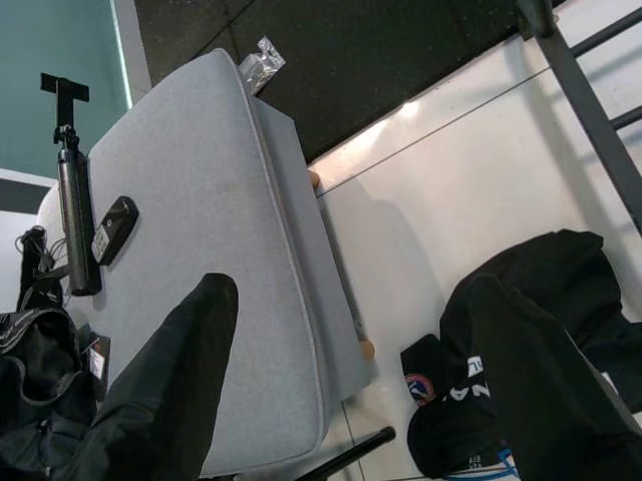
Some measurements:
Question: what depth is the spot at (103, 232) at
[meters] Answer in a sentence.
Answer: The spot at (103, 232) lies at roughly 0.515 meters from the camera.

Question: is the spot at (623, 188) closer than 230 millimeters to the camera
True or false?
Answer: False.

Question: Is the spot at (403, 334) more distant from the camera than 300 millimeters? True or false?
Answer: True.

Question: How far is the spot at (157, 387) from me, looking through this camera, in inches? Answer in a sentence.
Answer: In this image, the depth of the spot at (157, 387) is roughly 2.5 inches.

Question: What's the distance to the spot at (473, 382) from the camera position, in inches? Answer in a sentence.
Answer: Looking through the camera, the spot at (473, 382) is about 21.6 inches away.

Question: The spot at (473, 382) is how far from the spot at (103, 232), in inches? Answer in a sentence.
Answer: Going straight from the spot at (103, 232) to the spot at (473, 382) covers 20.7 inches.

